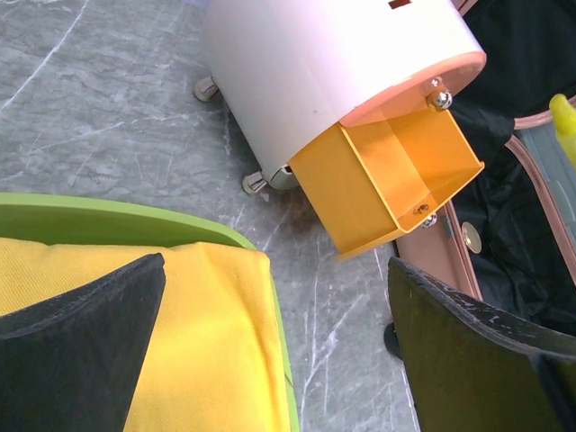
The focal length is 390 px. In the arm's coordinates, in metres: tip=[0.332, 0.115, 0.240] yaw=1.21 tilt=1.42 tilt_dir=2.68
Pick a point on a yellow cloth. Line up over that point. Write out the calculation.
Yellow cloth: pixel (212, 377)
Spot straight below the gripper: (122, 350)
Offset right in the image ~ 0.046 m
Offset up in the image ~ -0.024 m
Image right, in the arm's axes = (cos(yaw), sin(yaw)) = (cos(1.21), sin(1.21)) = (0.353, 0.936)
Image up, in the arm's axes = (-sin(yaw), cos(yaw)) = (-0.936, 0.353)
Move = offset right * image right + offset up * image up = 0.046 * (0.353, 0.936) + (-0.024) * (-0.936, 0.353) = (0.039, 0.035) m
Target = tip + move = (0.332, 0.115) + (0.039, 0.035) = (0.371, 0.150) m
Distance to move = sqrt(0.039**2 + 0.035**2) = 0.052 m
Already lined up (within 0.02 m)? 0.052 >= 0.02, so no
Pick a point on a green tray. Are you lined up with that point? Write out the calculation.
Green tray: pixel (50, 220)
Spot straight below the gripper: (122, 350)
Offset right in the image ~ -0.077 m
Offset up in the image ~ 0.063 m
Image right, in the arm's axes = (cos(yaw), sin(yaw)) = (cos(1.21), sin(1.21)) = (0.353, 0.936)
Image up, in the arm's axes = (-sin(yaw), cos(yaw)) = (-0.936, 0.353)
Move = offset right * image right + offset up * image up = -0.077 * (0.353, 0.936) + 0.063 * (-0.936, 0.353) = (-0.086, -0.050) m
Target = tip + move = (0.332, 0.115) + (-0.086, -0.050) = (0.246, 0.065) m
Distance to move = sqrt((-0.086)**2 + (-0.050)**2) = 0.099 m
Lined up (within 0.02 m)? 0.099 >= 0.02, so no
